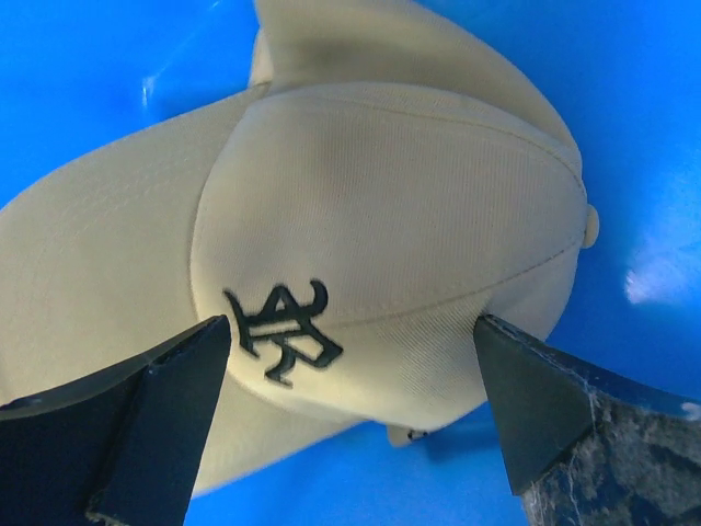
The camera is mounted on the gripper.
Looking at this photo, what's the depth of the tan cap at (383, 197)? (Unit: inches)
That's 5.4 inches.
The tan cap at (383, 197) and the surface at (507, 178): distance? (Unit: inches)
approx 1.5 inches
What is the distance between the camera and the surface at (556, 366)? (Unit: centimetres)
The camera is 9.5 centimetres from the surface at (556, 366).
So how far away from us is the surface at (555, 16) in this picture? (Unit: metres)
0.150 metres, roughly.
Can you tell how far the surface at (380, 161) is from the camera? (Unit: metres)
Close to 0.138 metres.
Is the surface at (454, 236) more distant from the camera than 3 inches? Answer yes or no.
Yes.
